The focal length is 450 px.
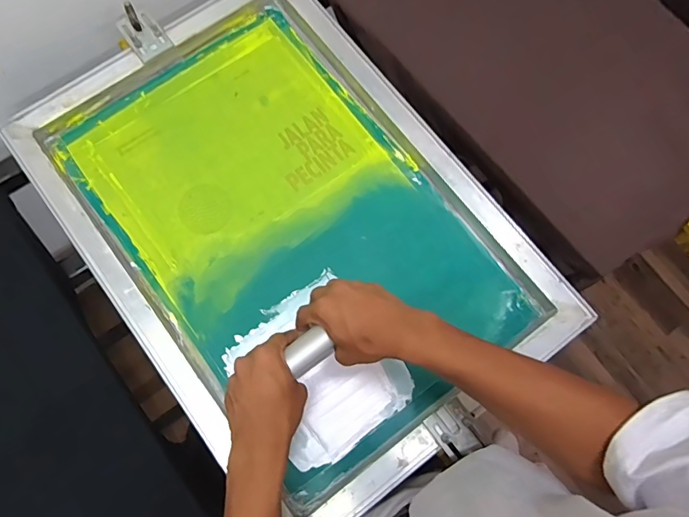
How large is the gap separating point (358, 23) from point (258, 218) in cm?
35.5

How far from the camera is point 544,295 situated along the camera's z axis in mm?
581

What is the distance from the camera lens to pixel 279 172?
62.2cm

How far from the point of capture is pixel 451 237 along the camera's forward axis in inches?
24.09

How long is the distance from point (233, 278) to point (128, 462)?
0.292 meters

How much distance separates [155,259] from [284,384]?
0.283 meters

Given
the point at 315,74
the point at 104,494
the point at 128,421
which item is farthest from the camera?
the point at 315,74

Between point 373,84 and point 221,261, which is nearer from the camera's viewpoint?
point 221,261

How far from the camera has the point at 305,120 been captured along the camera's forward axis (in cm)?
64.8

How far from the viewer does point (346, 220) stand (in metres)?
0.603

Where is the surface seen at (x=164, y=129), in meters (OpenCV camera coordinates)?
(-0.254, -0.178, 0.622)

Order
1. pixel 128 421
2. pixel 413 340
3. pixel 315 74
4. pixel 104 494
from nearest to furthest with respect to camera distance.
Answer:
pixel 413 340 → pixel 104 494 → pixel 128 421 → pixel 315 74

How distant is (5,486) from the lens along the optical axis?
0.431 m

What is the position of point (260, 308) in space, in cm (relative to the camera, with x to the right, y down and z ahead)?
(-11.0, 6.5, 56.3)

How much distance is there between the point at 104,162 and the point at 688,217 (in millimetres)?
846

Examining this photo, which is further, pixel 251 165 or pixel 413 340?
pixel 251 165

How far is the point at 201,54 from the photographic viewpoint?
672 millimetres

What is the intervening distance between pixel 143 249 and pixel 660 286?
1.669m

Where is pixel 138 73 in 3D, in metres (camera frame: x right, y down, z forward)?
(-0.291, -0.258, 0.629)

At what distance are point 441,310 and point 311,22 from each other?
0.448m

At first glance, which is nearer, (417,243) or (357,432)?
(357,432)

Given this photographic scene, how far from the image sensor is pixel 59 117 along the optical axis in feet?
1.965

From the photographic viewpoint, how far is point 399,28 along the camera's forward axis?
684 millimetres
